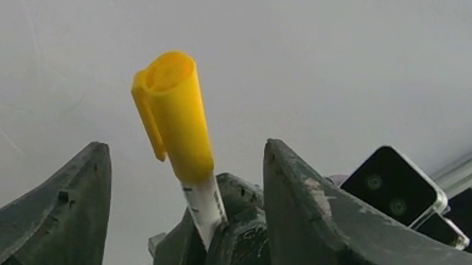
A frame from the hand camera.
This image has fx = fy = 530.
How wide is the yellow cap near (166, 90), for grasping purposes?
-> 1.3 centimeters.
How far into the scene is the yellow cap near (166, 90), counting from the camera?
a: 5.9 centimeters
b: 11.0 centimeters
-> b
